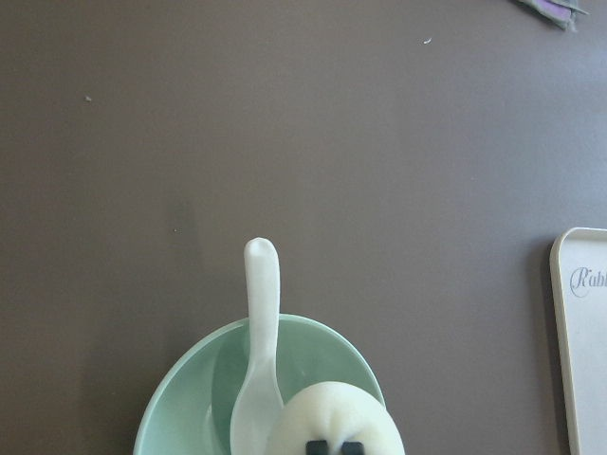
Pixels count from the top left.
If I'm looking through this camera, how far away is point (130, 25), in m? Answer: About 0.283 meters.
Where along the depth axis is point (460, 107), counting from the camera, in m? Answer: 0.378 meters or so.
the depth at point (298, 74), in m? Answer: The camera is 0.323 meters from point (298, 74).
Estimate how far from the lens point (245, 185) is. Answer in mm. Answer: Approximately 293 millimeters.
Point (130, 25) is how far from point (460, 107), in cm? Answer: About 26.5 centimeters.
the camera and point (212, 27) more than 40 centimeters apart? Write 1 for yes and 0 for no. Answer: 0
